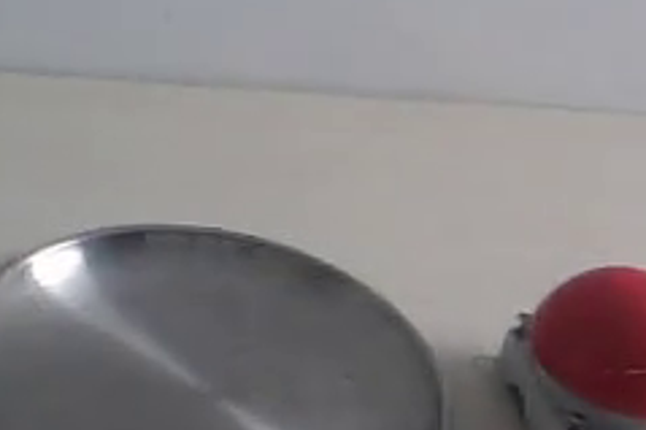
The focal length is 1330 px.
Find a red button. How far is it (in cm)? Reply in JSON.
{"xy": [623, 339], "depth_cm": 57.3}
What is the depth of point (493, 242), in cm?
72.9
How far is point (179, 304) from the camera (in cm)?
58.8
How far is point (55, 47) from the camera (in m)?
0.733
